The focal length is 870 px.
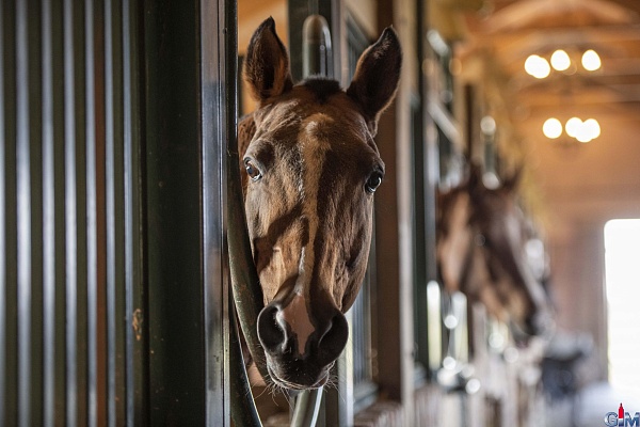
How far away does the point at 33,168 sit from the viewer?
1.62 m

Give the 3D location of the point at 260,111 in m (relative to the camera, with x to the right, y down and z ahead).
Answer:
(-0.12, -0.20, 1.70)

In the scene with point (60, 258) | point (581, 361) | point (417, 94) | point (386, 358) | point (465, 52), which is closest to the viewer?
point (60, 258)

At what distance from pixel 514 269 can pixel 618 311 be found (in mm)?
12996

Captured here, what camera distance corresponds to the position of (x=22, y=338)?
1.56 metres

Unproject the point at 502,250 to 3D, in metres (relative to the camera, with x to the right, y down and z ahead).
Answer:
(1.10, 0.22, 5.23)

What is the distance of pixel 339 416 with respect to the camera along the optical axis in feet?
7.43

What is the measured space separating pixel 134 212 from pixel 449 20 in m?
4.71

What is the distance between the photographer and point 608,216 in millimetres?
16406

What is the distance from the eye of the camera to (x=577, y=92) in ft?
40.0

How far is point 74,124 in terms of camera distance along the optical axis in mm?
1625

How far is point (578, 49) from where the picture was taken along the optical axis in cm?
853

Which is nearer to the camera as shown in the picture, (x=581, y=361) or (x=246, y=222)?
(x=246, y=222)

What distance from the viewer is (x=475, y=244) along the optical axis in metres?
5.11

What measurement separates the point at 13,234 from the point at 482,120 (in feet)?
24.3

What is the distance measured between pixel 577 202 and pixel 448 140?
11.1m

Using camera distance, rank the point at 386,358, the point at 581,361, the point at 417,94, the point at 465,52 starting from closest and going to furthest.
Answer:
the point at 386,358 < the point at 417,94 < the point at 465,52 < the point at 581,361

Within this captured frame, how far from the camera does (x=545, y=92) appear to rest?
509 inches

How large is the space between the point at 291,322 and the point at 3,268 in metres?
0.59

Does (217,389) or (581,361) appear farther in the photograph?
(581,361)

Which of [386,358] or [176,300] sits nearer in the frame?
[176,300]

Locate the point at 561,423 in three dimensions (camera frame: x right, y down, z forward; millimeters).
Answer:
(3446, 2989, 12469)

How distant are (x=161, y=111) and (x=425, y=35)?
131 inches
